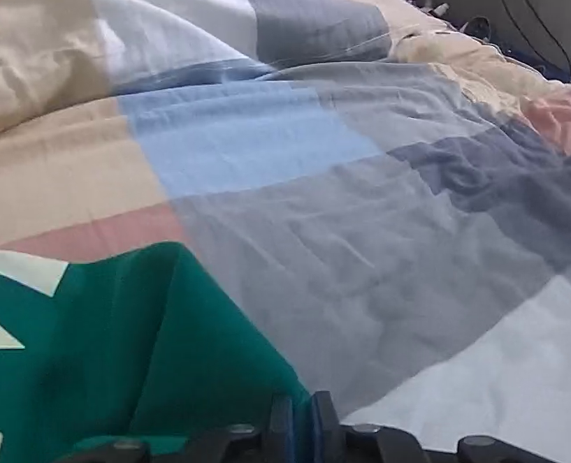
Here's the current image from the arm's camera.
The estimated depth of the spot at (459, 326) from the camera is 22.4 cm.
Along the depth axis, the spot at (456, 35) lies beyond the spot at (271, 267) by 38.5 cm.
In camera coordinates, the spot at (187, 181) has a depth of 32.7 cm.
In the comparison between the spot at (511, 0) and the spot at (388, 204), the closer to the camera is the spot at (388, 204).
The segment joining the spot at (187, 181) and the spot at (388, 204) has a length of 12.7 cm.
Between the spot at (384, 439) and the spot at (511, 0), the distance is 128.1 cm.
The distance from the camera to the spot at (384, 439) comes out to 8.9 cm.
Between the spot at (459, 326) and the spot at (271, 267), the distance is 9.6 cm.
